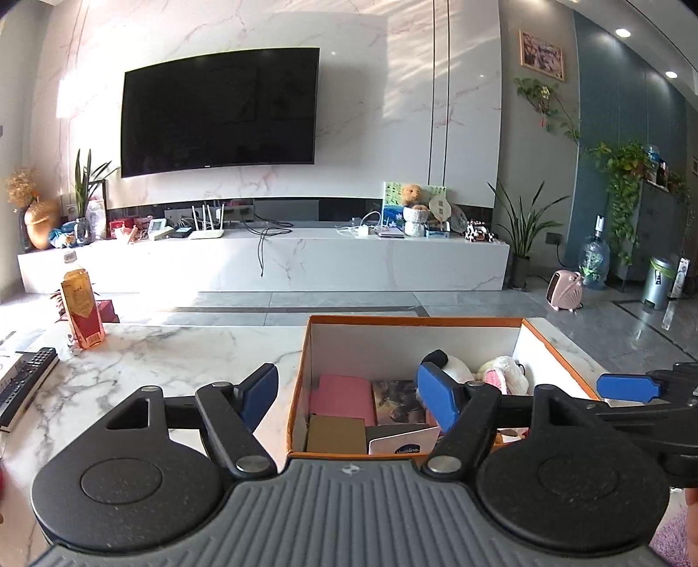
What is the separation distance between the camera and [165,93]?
1359mm

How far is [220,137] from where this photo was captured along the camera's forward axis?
151.7 centimetres

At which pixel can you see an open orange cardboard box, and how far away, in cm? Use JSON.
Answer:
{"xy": [301, 371], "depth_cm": 29.0}

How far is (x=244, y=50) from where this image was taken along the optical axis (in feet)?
4.396

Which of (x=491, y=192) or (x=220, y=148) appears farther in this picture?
(x=491, y=192)

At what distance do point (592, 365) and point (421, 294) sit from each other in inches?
52.30

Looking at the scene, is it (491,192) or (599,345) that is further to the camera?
(491,192)

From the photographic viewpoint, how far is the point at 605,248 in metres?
1.890

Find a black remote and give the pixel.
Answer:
(25, 383)

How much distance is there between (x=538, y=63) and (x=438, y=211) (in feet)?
4.610

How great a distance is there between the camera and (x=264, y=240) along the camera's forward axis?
1.631 meters

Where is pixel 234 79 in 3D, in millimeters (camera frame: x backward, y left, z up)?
(-1396, 628, 1145)

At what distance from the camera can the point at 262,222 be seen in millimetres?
1851

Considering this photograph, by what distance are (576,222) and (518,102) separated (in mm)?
1005

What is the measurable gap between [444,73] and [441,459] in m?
2.109

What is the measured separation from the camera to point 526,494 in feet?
0.150

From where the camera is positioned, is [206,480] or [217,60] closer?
[206,480]

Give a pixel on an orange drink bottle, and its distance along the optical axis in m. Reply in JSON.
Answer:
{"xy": [81, 305], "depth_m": 0.418}

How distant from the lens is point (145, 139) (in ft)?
4.739

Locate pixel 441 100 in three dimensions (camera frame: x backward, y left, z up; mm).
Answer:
(-1649, -540, 1146)
